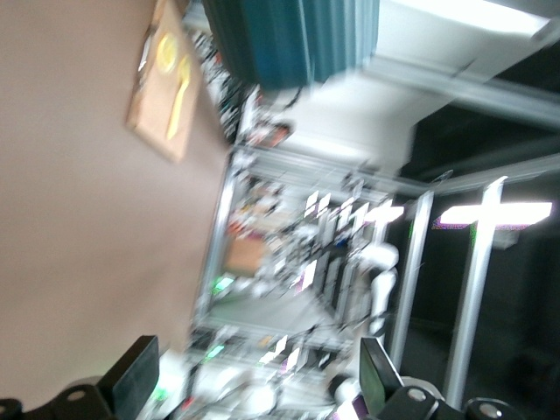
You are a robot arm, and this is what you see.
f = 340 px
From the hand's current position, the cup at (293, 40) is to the right.
